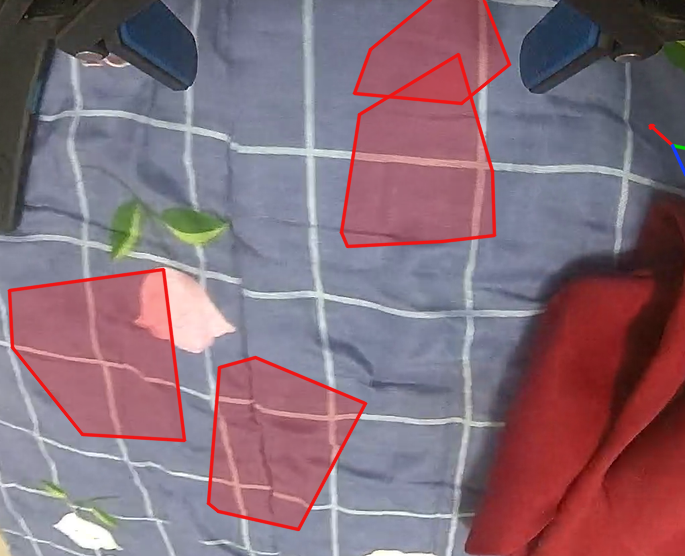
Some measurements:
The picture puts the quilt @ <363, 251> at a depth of 22 cm.
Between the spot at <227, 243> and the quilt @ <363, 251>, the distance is 6 cm.
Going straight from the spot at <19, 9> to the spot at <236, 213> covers 16 cm.
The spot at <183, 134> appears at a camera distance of 21 cm.
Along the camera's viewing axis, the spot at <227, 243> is 23 cm out.
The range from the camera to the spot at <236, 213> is 22 cm.
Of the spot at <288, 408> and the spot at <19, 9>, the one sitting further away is the spot at <288, 408>.
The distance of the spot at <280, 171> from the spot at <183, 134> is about 5 cm.
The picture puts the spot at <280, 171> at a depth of 21 cm.
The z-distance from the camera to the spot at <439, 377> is 24 cm.
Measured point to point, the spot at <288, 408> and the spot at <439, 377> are 8 cm apart.
